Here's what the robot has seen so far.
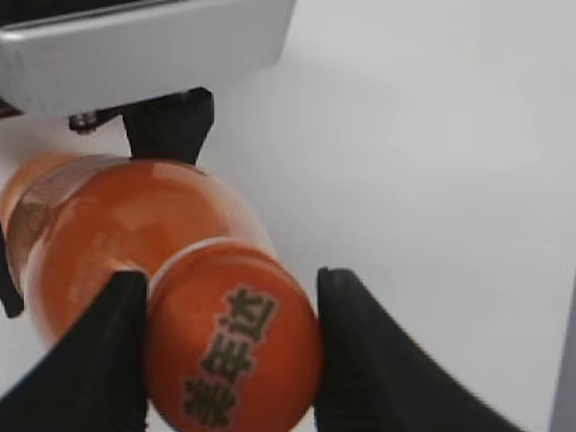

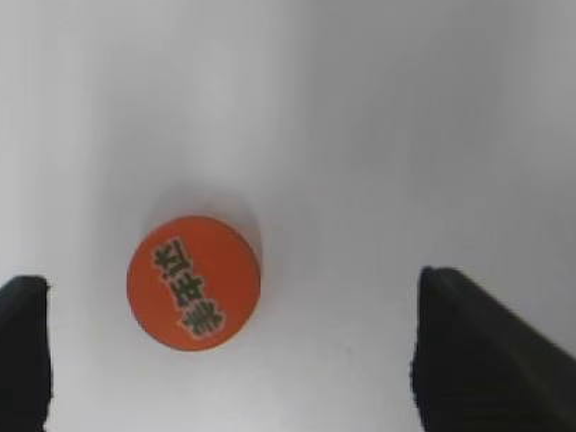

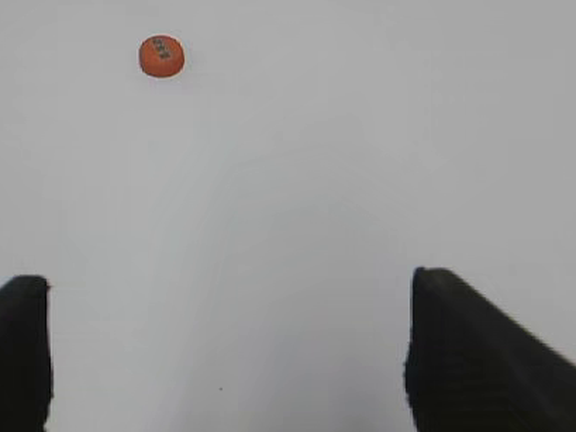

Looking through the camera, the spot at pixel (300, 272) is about 38.0 centimeters away.
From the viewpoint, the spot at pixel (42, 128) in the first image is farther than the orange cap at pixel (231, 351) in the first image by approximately 20.7 centimeters.
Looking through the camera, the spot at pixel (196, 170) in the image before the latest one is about 15.3 centimeters away.
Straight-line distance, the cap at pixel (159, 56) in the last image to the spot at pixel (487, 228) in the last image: 23.1 centimeters.
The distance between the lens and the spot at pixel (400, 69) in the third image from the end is 38.4 centimeters.
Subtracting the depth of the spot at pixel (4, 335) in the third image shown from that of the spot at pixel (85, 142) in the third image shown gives 32.0 centimeters.
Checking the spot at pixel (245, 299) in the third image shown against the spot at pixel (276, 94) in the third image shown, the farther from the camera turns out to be the spot at pixel (276, 94) in the third image shown.
